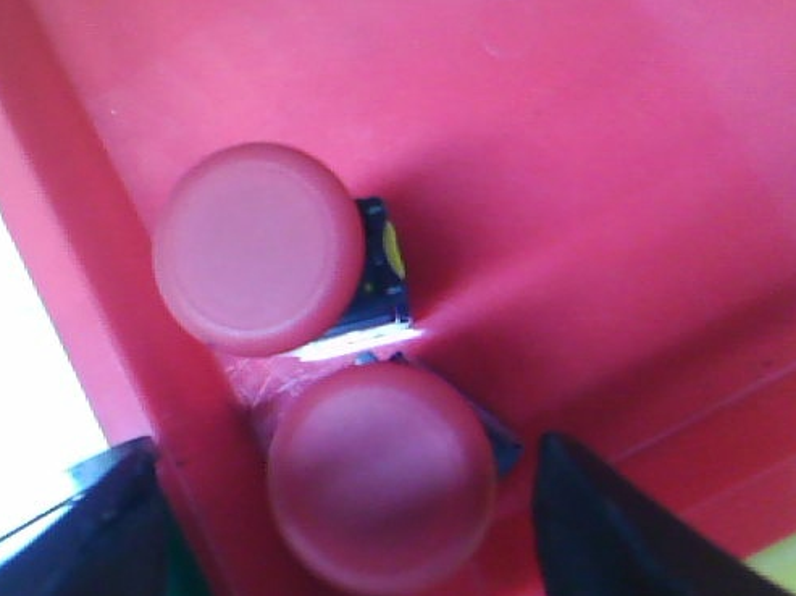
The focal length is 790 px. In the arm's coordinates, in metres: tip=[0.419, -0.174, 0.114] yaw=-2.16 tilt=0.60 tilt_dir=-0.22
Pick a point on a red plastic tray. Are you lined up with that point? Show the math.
Red plastic tray: at (599, 117)
Going straight down, the gripper lands at: (361, 503)
Offset right in the image ≈ 0.046 m
Offset up in the image ≈ 0.085 m
Image right, in the arm's axes = (cos(yaw), sin(yaw)) = (cos(-2.16), sin(-2.16)) = (-0.556, -0.831)
Image up, in the arm's axes = (-sin(yaw), cos(yaw)) = (0.831, -0.556)
Move = offset right × image right + offset up × image up = 0.046 × (-0.556, -0.831) + 0.085 × (0.831, -0.556) = (0.045, -0.085) m
Target = tip + move = (0.419, -0.174) + (0.045, -0.085) = (0.464, -0.259) m
Length of the move = √(0.045² + (-0.085)²) = 0.096 m
Lined up (within 0.02 m)? 0.096 ≥ 0.02, so no
